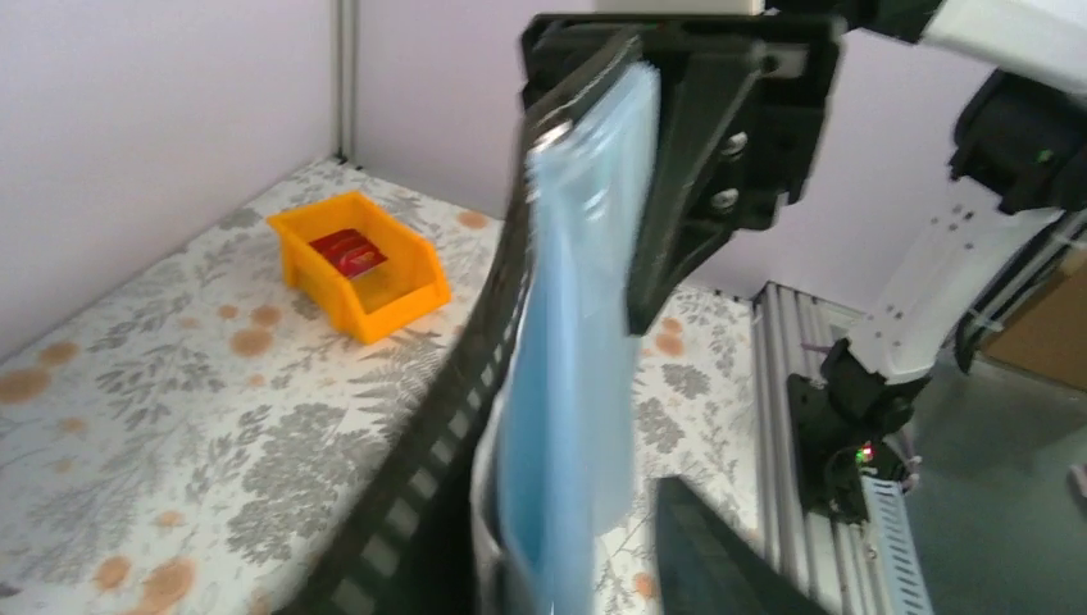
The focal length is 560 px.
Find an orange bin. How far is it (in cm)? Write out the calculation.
Position in the image: (417, 294)
Edge pixels: (299, 287), (426, 240)
Apparent span = √((426 − 299)² + (287 − 240)²) = 135 px
Real span ≈ 15.3 cm
Depth = focal length × real span / apparent span = 560 × 15.3 / 135 = 63.5 cm
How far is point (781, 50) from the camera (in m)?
0.166
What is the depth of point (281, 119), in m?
0.751
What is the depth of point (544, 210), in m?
0.084
